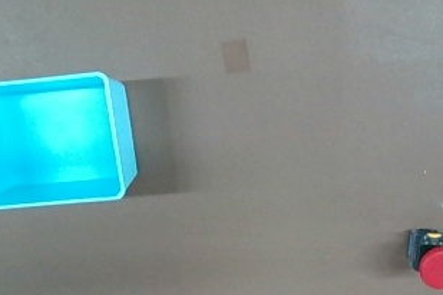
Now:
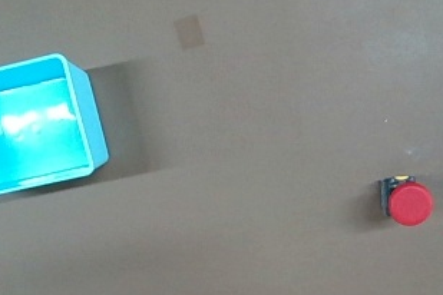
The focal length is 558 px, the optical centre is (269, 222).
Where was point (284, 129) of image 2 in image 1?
[320, 168]
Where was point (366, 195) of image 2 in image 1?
[393, 242]
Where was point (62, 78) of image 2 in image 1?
[98, 87]
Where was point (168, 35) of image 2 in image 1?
[213, 56]
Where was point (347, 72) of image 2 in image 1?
[393, 118]
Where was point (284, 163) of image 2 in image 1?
[316, 202]
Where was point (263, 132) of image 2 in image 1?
[298, 168]
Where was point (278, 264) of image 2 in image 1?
out of view
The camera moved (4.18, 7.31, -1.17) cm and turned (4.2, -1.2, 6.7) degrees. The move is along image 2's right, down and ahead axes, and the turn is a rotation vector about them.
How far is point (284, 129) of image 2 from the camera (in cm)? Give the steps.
Match in image 1: (320, 168)
Lens distortion: small
With the camera's turn undone = (320, 168) rotated by (-4.2, 1.2, -6.7) degrees = (327, 203)
Disparity in y = 203 - 129 = 74 px
Pixels from centre = 203 - 222 = -19 px
Depth = (focal length · move down - pixels from centre · move ahead) / disparity = (558 · 7.31 - (-19) · (-1.17)) / 74 = (4078.98 - 22.23) / 74 = 4056.75 / 74 = 54.8 cm
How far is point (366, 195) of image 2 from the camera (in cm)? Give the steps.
Match in image 1: (393, 242)
Lens distortion: small
With the camera's turn undone = (393, 242) rotated by (-4.2, 1.2, -6.7) degrees = (410, 268)
Disparity in y = 268 - 195 = 73 px
Pixels from centre = 268 - 222 = 46 px
Depth = (focal length · move down - pixels from centre · move ahead) / disparity = (558 · 7.31 - 46 · (-1.17)) / 73 = (4078.98 - (-53.82)) / 73 = 4132.8 / 73 = 56.6 cm
